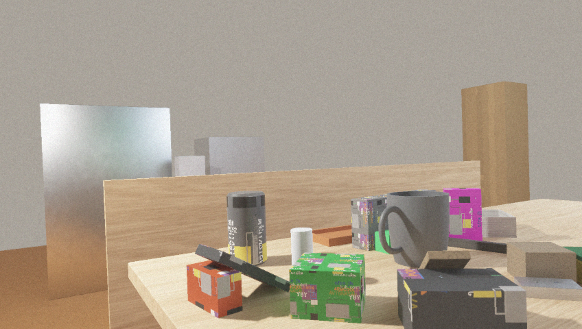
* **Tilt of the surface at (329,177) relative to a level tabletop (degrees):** 90 degrees
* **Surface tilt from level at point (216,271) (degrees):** 0 degrees
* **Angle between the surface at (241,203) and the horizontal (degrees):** 90 degrees
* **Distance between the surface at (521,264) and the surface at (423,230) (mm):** 135 mm
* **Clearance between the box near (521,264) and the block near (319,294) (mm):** 214 mm
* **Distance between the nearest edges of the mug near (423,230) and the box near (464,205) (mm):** 100 mm
